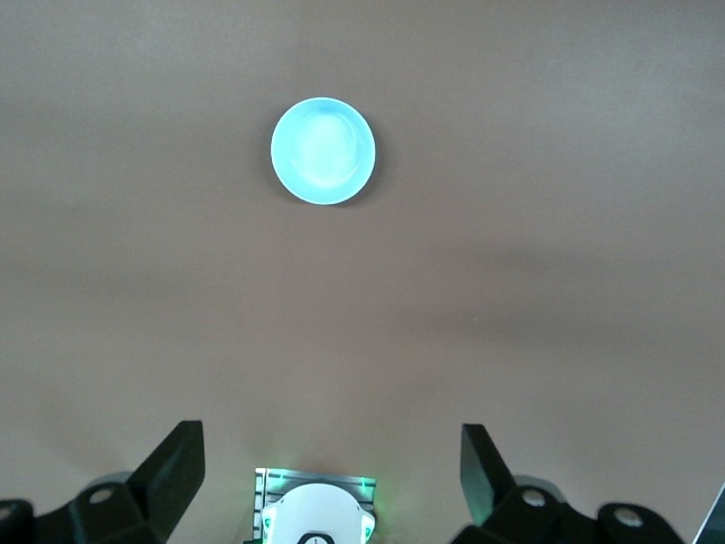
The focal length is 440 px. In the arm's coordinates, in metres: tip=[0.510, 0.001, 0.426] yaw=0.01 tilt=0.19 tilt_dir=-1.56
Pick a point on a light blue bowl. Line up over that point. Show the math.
Light blue bowl: pixel (323, 144)
Spot straight below the gripper: (353, 220)
Offset right in the image ≈ -0.034 m
Offset up in the image ≈ 0.096 m
Image right, in the arm's axes = (cos(yaw), sin(yaw)) = (cos(0.01), sin(0.01)) = (1.000, 0.010)
Image up, in the arm's axes = (-sin(yaw), cos(yaw)) = (-0.010, 1.000)
Move = offset right * image right + offset up * image up = -0.034 * (1.000, 0.010) + 0.096 * (-0.010, 1.000) = (-0.035, 0.096) m
Goal = tip + move = (0.510, 0.001) + (-0.035, 0.096) = (0.475, 0.097) m
Distance to move = sqrt((-0.035)^2 + 0.096^2) = 0.102 m
Lined up already (within 0.02 m)? 0.102 >= 0.02, so no
